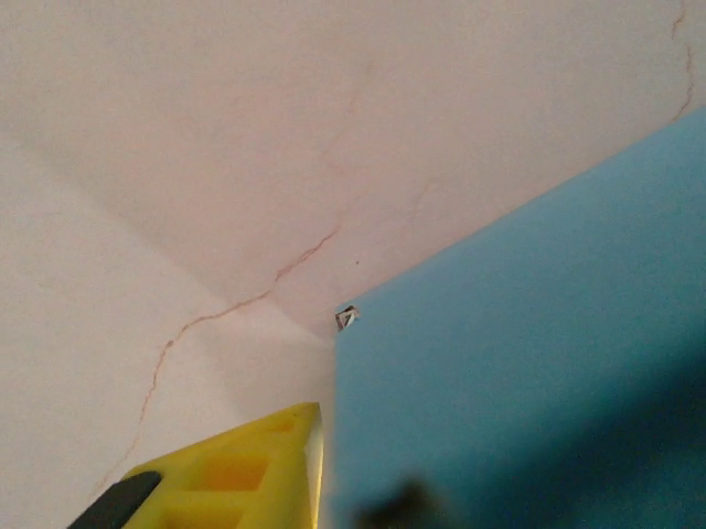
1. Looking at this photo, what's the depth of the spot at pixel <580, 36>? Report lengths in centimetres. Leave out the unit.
16.4
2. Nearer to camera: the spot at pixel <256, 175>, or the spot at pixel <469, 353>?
spot at pixel <469, 353>
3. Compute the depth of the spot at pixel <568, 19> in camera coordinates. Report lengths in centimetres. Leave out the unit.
16.5
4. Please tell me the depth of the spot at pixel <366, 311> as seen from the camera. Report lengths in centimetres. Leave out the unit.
14.7
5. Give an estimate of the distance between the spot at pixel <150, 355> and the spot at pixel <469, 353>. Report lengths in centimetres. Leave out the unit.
10.7
